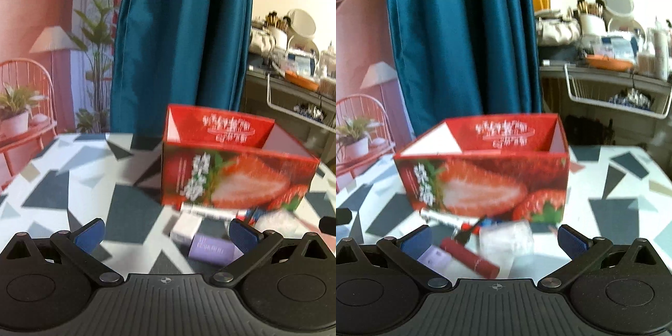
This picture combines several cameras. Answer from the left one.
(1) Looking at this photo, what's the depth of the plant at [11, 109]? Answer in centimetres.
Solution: 59 centimetres
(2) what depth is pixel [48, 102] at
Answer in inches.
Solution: 29 inches
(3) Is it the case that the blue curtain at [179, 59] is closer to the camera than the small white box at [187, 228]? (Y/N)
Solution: N
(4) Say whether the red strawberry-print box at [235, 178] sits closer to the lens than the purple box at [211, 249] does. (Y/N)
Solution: N
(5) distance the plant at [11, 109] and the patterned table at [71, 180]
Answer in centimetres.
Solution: 56 centimetres
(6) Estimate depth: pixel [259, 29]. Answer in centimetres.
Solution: 55 centimetres
